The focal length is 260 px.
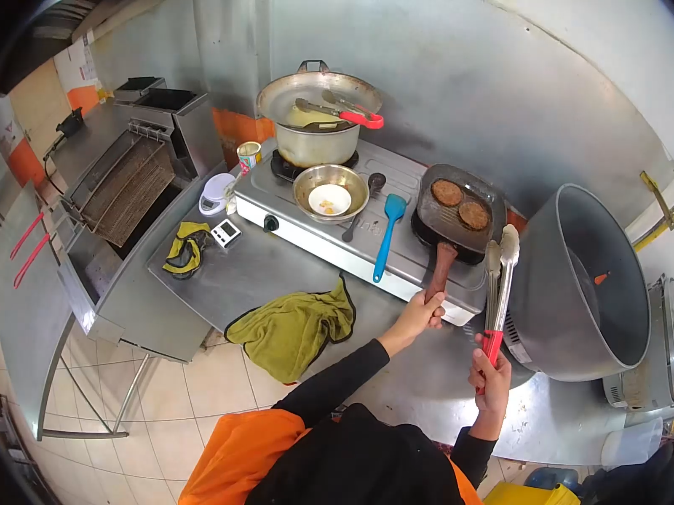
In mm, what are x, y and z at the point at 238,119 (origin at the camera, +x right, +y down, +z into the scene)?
(-410, -543, 909)

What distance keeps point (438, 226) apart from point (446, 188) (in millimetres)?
126

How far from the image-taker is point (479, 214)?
0.572 meters

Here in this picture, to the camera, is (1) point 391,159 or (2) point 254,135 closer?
(1) point 391,159

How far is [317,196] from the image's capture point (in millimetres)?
622

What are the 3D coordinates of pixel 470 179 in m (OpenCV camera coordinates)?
(0.356, -0.199, 0.613)

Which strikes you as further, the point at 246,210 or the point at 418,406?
the point at 246,210

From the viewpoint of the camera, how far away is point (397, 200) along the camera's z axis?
640mm

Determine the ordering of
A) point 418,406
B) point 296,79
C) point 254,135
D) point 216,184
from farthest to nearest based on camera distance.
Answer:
point 254,135 → point 216,184 → point 296,79 → point 418,406

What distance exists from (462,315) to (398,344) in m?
0.247

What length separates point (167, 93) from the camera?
56.6cm

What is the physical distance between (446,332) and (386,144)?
2.043 ft

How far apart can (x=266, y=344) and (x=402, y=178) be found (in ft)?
1.806

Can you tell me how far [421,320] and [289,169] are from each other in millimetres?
523

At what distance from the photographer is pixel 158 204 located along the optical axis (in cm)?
76.9

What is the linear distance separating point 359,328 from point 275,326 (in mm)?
206

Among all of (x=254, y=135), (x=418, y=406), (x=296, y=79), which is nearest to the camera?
(x=418, y=406)

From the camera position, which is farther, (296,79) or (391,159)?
(391,159)

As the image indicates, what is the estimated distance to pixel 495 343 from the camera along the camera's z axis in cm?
34.3

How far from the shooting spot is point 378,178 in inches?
25.23

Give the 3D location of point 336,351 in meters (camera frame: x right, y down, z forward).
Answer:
(-0.003, 0.227, 0.565)

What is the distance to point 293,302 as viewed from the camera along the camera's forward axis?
0.594 meters

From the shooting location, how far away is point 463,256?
59.7cm
